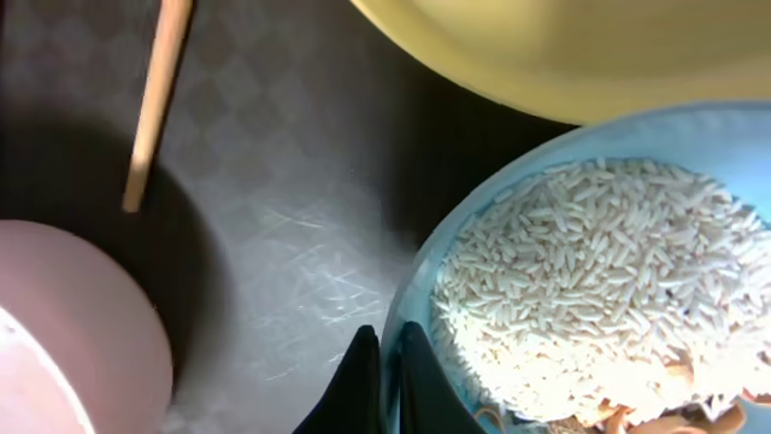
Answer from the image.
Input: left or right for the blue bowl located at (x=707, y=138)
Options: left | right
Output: right
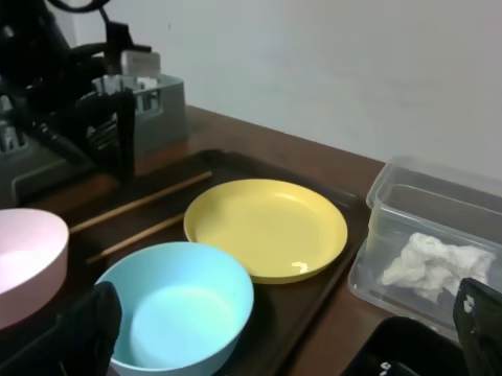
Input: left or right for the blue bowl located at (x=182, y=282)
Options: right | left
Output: left
